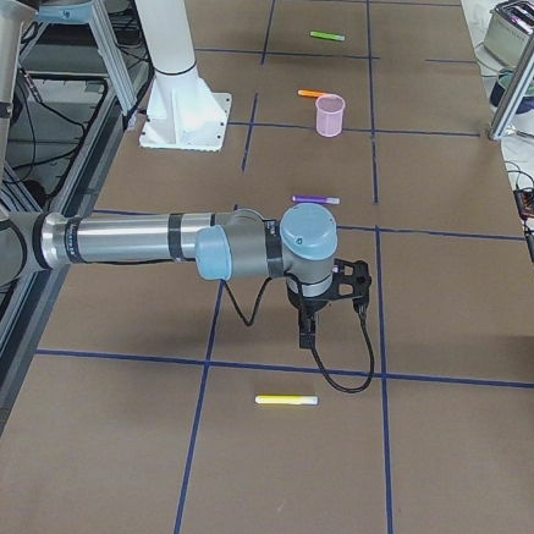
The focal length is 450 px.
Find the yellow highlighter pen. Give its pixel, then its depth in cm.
(296, 400), 97.1 cm
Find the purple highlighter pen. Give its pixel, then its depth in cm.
(330, 199), 129.4 cm
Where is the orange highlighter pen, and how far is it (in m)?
(301, 92), 1.572 m
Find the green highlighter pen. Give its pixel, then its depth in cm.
(319, 34), 177.8 cm
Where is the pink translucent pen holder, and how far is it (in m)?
(329, 113), 1.395 m
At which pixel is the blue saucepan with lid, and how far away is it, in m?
(529, 103), 1.614 m
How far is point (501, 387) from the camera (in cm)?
99.4
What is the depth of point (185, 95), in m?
1.342
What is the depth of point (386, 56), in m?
1.708
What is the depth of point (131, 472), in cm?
89.8
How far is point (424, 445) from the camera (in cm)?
92.9
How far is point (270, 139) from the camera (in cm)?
144.8
